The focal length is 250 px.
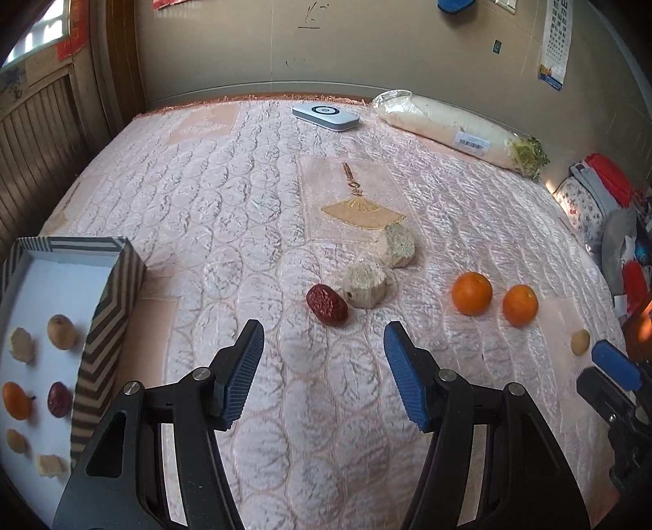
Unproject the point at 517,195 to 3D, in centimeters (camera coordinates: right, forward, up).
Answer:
(29.4, 28.2, 10.7)

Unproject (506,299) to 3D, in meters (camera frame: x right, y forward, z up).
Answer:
(0.149, 0.161, -0.027)

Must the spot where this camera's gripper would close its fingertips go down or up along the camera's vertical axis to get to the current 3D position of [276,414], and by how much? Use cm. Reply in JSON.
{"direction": "down", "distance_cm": 4.6}

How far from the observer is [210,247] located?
0.179m

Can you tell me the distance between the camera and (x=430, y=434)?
4.47 inches

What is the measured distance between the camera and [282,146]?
0.903ft

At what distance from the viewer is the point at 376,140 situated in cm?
31.3

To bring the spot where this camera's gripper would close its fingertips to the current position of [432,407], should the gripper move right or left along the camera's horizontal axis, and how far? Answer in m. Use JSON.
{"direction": "right", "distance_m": 0.035}

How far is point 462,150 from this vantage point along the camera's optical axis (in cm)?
32.3

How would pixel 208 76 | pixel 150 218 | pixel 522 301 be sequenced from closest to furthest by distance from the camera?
1. pixel 522 301
2. pixel 150 218
3. pixel 208 76

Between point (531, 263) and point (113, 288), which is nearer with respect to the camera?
point (113, 288)

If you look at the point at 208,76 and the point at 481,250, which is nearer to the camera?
the point at 481,250

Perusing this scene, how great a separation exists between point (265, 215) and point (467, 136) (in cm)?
32.3

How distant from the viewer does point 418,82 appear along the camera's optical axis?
1.759ft

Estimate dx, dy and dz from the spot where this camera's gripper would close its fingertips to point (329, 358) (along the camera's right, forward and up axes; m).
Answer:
(0.005, 0.010, -0.019)

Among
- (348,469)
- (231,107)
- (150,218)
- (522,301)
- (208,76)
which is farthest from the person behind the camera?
(208,76)

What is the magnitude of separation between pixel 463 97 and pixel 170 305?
2.886ft

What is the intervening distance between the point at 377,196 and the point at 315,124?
0.176m

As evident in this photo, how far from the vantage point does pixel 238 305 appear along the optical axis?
0.154 metres

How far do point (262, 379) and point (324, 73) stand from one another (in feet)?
2.254

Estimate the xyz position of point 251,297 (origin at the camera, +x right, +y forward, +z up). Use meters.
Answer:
(-0.046, 0.159, -0.020)

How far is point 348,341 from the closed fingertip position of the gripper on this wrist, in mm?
26

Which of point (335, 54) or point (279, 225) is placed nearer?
point (279, 225)

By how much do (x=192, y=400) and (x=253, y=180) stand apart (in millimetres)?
215

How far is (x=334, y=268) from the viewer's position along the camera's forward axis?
178 millimetres

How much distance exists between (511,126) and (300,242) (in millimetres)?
978

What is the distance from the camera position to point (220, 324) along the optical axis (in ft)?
0.474
